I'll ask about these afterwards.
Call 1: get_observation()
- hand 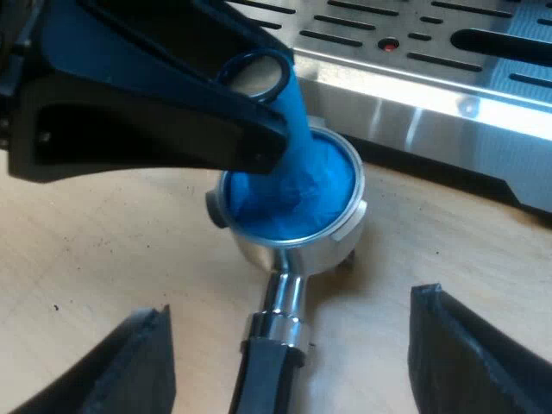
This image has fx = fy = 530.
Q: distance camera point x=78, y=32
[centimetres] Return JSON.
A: {"result_cm": 12.6}
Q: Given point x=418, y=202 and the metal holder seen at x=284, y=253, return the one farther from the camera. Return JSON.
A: {"result": "point x=418, y=202"}
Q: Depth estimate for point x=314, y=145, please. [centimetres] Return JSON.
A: {"result_cm": 19.4}
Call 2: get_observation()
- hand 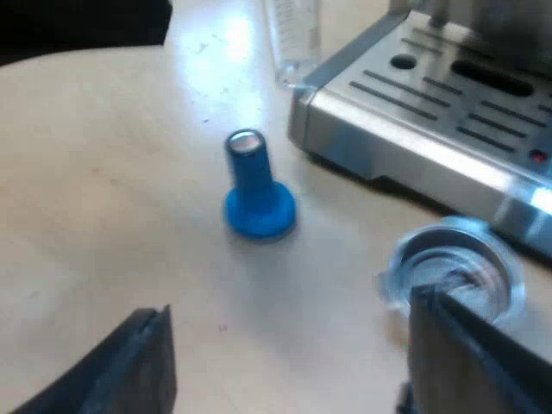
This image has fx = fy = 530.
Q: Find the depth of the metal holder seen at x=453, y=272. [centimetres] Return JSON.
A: {"result_cm": 26.8}
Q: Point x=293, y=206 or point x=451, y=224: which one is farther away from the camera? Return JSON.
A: {"result": "point x=293, y=206"}
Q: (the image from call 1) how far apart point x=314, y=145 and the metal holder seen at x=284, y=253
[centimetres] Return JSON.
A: {"result_cm": 4.1}
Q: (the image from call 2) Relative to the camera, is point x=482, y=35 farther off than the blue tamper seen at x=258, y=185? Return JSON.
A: {"result": true}
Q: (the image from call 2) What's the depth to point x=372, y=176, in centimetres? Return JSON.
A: {"result_cm": 34.9}
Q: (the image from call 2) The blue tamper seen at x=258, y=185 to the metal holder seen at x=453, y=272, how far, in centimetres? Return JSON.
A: {"result_cm": 12.3}
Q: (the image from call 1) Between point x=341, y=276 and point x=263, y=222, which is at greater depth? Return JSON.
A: {"result": "point x=341, y=276"}
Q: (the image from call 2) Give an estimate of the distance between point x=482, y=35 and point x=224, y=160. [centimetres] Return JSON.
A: {"result_cm": 20.8}
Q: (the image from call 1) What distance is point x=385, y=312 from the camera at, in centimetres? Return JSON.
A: {"result_cm": 23.9}
